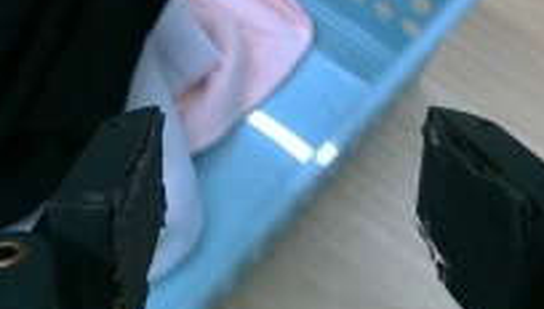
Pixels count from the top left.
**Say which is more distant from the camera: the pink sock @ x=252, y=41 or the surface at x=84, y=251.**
pink sock @ x=252, y=41

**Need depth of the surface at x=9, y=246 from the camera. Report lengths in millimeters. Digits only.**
69

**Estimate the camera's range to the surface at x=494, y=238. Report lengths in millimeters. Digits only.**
79

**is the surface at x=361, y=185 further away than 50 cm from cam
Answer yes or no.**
No.

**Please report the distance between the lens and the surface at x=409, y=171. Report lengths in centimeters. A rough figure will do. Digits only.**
25

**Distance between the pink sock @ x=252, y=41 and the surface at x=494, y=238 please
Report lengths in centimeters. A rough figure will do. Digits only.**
19

